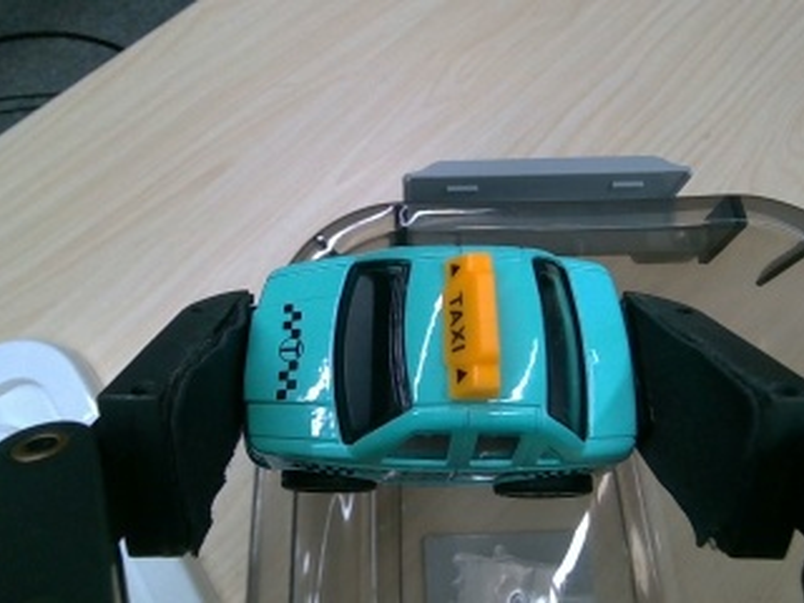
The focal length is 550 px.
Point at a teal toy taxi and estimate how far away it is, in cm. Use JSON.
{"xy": [438, 373], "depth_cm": 8.0}
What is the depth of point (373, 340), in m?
0.09
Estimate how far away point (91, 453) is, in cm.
6.4
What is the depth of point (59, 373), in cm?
25.9
